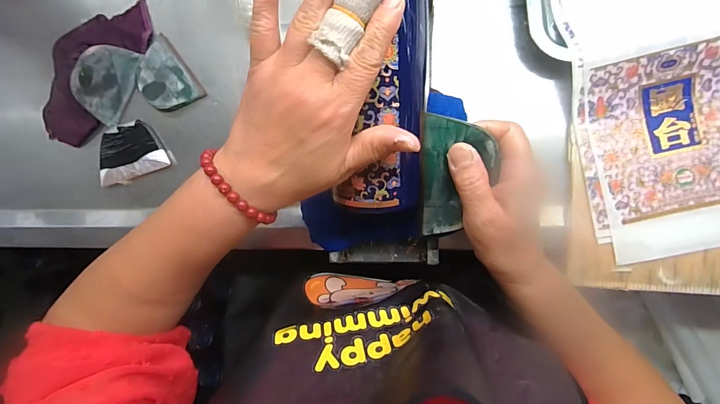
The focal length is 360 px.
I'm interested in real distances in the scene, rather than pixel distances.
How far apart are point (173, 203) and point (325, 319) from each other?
147mm

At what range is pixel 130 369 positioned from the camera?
25.9cm

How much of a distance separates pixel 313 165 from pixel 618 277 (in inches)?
11.97

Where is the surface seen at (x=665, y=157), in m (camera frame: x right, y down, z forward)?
(0.277, -0.040, 0.327)

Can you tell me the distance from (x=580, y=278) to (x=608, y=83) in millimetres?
180

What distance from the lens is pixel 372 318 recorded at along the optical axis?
0.290m

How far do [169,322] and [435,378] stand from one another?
0.217 meters

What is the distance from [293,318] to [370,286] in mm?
112

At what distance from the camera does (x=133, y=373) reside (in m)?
0.260

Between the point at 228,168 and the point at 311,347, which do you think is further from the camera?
the point at 311,347

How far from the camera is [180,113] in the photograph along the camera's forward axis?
40.3 centimetres

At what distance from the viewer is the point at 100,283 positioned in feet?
0.884

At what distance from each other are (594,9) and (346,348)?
365 millimetres

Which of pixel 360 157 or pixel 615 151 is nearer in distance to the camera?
pixel 360 157

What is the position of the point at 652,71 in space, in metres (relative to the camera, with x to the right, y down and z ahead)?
(0.259, -0.115, 0.319)

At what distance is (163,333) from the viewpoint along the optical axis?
0.971 ft

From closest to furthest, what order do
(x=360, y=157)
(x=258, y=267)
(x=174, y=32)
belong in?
1. (x=360, y=157)
2. (x=174, y=32)
3. (x=258, y=267)

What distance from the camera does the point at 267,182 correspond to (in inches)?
9.06

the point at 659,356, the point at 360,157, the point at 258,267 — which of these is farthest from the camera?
the point at 659,356

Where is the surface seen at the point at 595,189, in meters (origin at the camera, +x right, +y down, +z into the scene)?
(0.219, -0.012, 0.336)

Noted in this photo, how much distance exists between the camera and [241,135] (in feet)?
0.768

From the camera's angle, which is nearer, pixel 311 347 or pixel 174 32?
pixel 311 347

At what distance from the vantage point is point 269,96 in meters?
0.219
